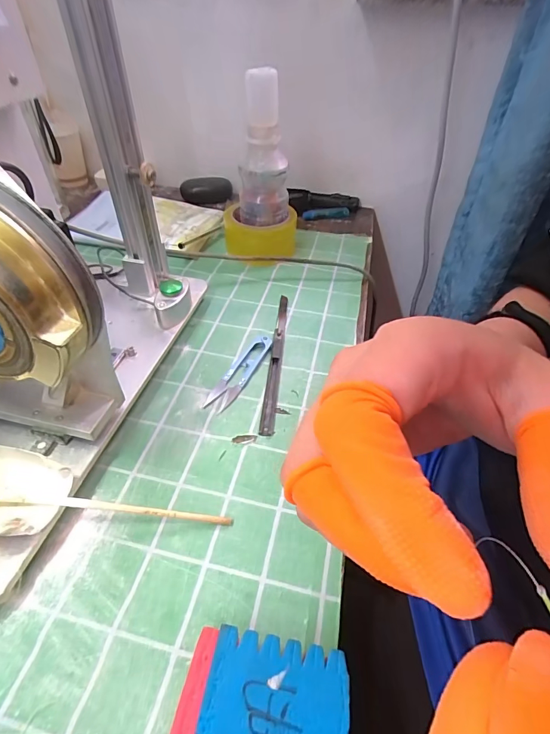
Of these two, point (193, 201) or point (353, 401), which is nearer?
point (353, 401)

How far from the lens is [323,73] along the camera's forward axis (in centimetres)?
56.4

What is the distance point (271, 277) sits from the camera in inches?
19.30

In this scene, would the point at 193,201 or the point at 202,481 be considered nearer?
the point at 202,481

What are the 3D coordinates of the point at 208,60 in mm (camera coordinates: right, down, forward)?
(-134, -616, 775)

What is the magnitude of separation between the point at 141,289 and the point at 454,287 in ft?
1.573

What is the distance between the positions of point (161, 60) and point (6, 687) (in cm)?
100.3

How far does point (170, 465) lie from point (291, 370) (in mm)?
144

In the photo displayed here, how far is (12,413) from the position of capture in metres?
0.289

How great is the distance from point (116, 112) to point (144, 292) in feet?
0.559

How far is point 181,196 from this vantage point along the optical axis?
2.132ft

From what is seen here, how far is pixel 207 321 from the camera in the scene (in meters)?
0.431

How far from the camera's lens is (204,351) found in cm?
39.6

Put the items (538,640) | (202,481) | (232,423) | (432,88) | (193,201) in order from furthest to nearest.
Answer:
(193,201), (432,88), (232,423), (202,481), (538,640)

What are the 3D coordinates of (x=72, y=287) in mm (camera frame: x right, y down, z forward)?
(-105, -41, 199)

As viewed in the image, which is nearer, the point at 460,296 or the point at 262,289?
the point at 262,289

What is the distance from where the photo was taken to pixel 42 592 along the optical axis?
23.9cm

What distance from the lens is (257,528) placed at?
27.1cm

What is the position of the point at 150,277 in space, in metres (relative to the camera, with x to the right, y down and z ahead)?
(-0.136, -0.097, 0.419)

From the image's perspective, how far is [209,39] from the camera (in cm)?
71.1

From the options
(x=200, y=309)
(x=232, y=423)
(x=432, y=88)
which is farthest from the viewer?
(x=432, y=88)

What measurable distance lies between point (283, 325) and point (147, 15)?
0.677m

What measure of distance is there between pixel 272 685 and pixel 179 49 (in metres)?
0.978
